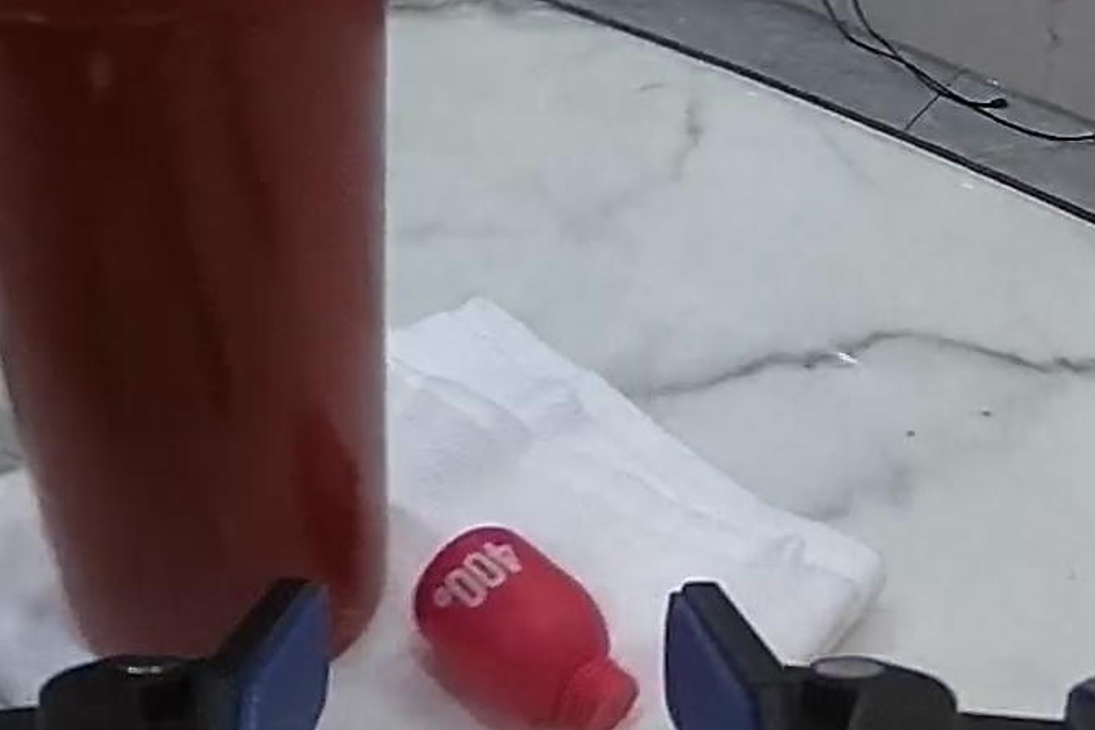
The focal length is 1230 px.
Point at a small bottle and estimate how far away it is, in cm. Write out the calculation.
Pixel: (516, 630)
Opposite edges: (465, 709), (580, 584)
Apparent size = √((580 − 465)² + (709 − 584)²) = 170 px
Physical size ≈ 3.1 cm
Depth = focal length × physical size ÷ apparent size = 1230 × 3.1 ÷ 170 = 22.4 cm
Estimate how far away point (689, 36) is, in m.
1.391
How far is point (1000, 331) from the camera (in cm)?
32.3
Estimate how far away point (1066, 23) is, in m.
1.251
